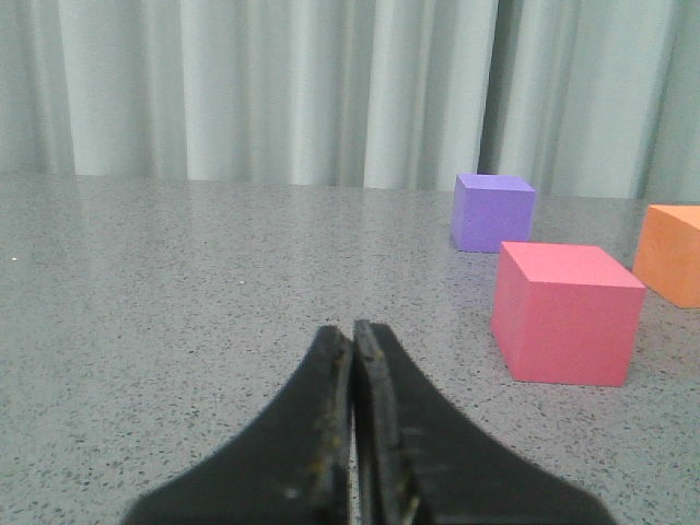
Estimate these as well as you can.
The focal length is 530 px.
Would the orange cube located at (667, 261) have to move rightward in the picture to reach its centre? -> No
If the rule is 'grab the red-pink cube located at (567, 303) unless it is farther from the camera than the orange cube located at (667, 261)', should the red-pink cube located at (567, 303) be grabbed? -> Yes
With 12 o'clock as straight ahead, which is closer to the direction of the purple cube located at (494, 205) for a viewer at the camera looking where it looks: 9 o'clock or 3 o'clock? -> 3 o'clock
Compared with the purple cube located at (494, 205), does the red-pink cube located at (567, 303) need the focus ring turned more toward minimum focus? -> Yes
If we keep only the pixel columns to the right of the purple cube located at (494, 205)'s center, is the orange cube located at (667, 261)'s center kept? -> Yes
